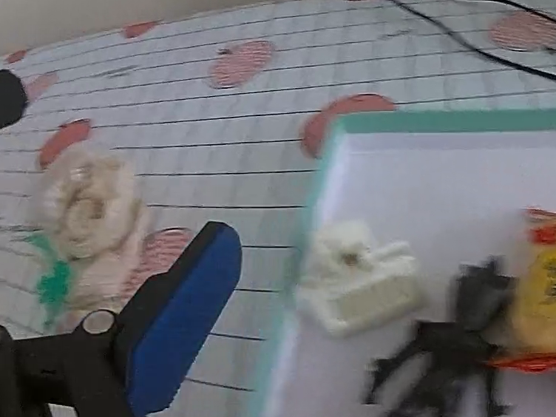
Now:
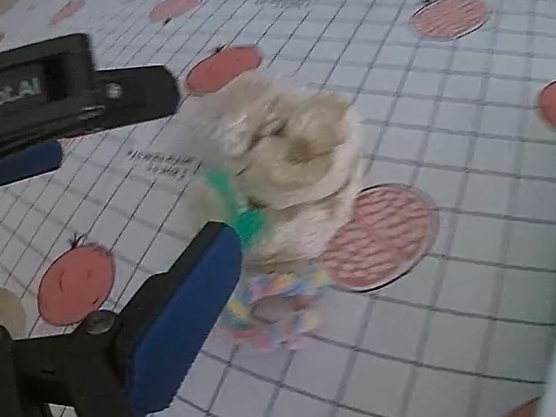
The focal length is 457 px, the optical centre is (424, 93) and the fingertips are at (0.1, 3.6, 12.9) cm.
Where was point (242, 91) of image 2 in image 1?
[65, 161]
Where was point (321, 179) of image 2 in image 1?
[99, 230]
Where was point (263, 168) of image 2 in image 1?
[69, 227]
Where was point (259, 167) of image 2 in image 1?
[68, 226]
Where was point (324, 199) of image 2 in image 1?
[115, 247]
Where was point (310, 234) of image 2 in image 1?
[107, 277]
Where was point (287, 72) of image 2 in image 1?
[107, 139]
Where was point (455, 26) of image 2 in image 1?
[244, 71]
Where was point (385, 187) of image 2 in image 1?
[167, 230]
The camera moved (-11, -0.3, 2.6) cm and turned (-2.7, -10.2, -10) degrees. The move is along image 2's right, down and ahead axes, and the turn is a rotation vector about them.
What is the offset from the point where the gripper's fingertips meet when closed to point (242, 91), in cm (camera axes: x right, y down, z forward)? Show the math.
Match in image 1: (65, 161)
Lens distortion: too large to triangulate
Depth by eye ≈ 28.3 cm
Right of the camera ≈ -11.9 cm
Down from the camera ≈ -0.1 cm
From the fingertips = (right, down, depth) - fingertips = (-11.9, -0.1, 28.3) - (0.1, 3.6, 12.9) = (-12.0, -3.7, 15.4) cm
Would closing now pinch that exact spot? no
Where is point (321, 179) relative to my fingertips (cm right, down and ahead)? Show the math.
Match in image 1: (99, 230)
Lens distortion: too large to triangulate
Depth by eye ≈ 21.7 cm
Right of the camera ≈ -5.0 cm
Down from the camera ≈ 4.2 cm
From the fingertips = (right, down, depth) - fingertips = (-5.0, 4.2, 21.7) - (0.1, 3.6, 12.9) = (-5.1, 0.6, 8.8) cm
Would closing now pinch that exact spot? no
